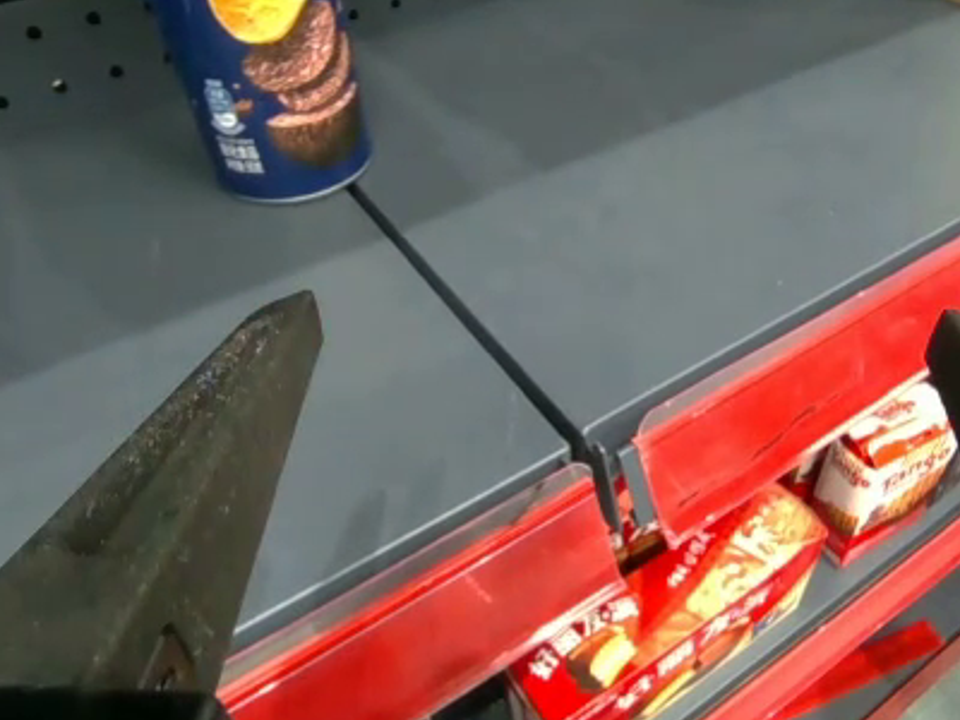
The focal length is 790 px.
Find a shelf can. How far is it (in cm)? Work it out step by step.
Position in the image: (262, 63)
Edges: (181, 72), (348, 40)
Apparent span = √((348 - 181)² + (72 - 40)²) = 170 px
True span ≈ 5.7 cm
Depth = focal length · true span / apparent span = 790 · 5.7 / 170 = 26.5 cm
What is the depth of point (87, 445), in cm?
21.8
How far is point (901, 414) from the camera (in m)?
0.576
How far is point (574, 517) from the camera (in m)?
0.217
